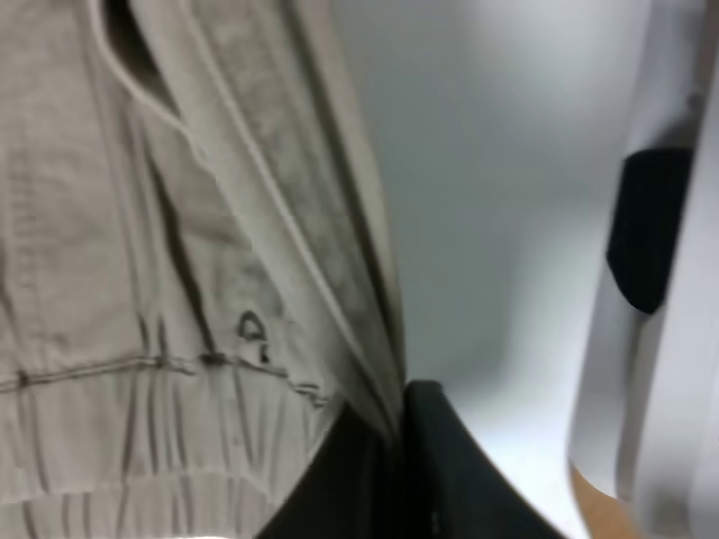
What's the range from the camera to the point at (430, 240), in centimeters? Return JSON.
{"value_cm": 23.7}
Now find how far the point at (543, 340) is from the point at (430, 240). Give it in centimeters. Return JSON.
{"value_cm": 5.3}
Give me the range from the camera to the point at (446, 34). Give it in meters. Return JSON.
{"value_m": 0.231}
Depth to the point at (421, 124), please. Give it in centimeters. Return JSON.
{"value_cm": 23.3}
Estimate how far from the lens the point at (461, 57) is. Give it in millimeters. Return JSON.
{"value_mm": 231}
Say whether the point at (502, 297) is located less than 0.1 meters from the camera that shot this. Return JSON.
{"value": false}
